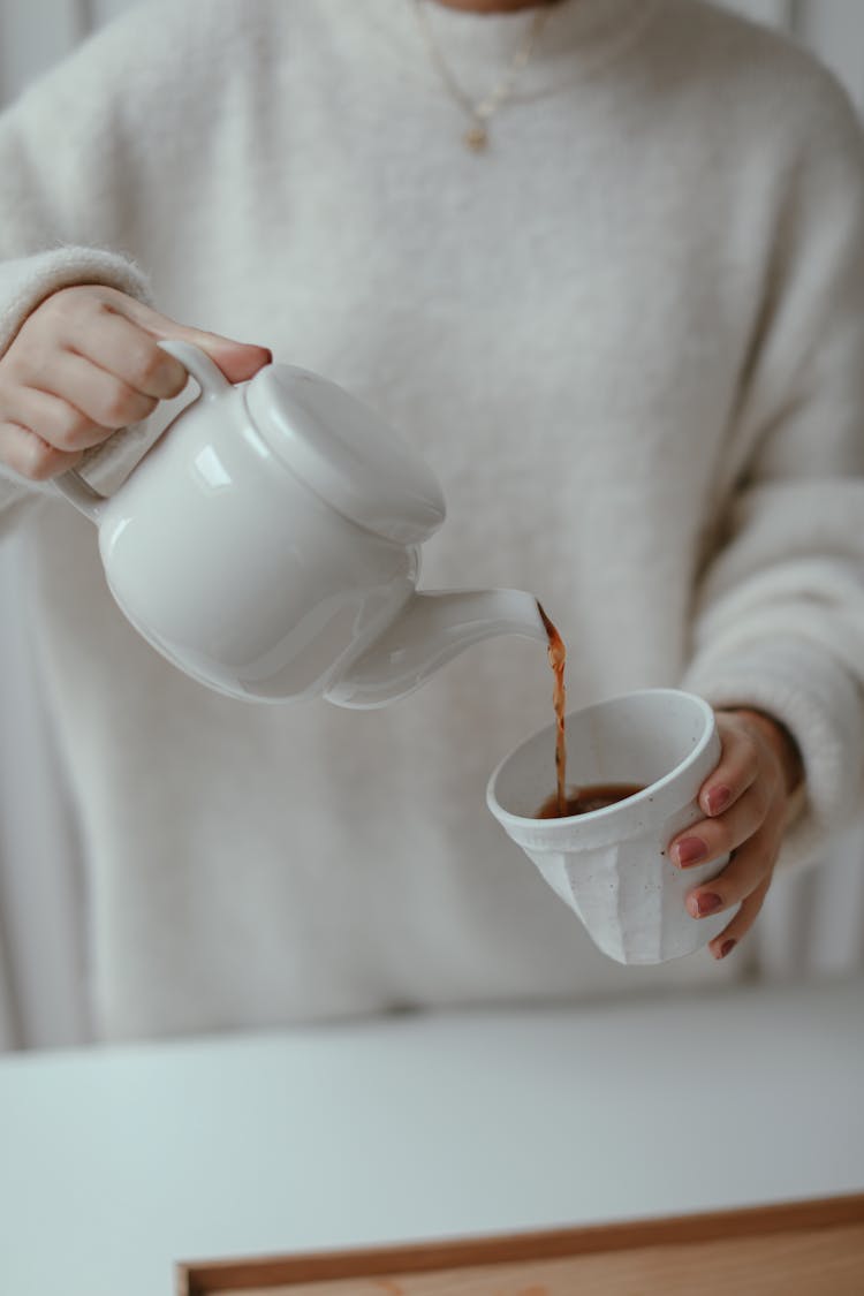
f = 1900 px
Estimate how far from the lens the teapot spout at pixel [433, 642] is. Measure in centimeters. 69.0
If you measured from the camera, would the teapot lid at pixel [346, 453] or the spot at pixel [266, 1105] be closer? teapot lid at pixel [346, 453]
Quick check: how far is the teapot spout at pixel [433, 642] from the cup rim at pixel [615, 805]? Measure in centimeters. 8.8
Need to know the nearer one: the spot at pixel [699, 138] or the white teapot at pixel [288, 545]. white teapot at pixel [288, 545]
At what distance from the camera does the cup rim at pixel [615, 805] appear? Measure in centimeters. 67.9
Estimate the camera's range to the white ceramic cup at pixel [622, 831]. Measure in centimeters. 68.4
Compute the depth of the spot at pixel [603, 491] in camera coordinates. Measure in centimeters. 100.7
Checking: how far is the spot at pixel [190, 489] from my camera right now? Measure in centimeters. 64.4
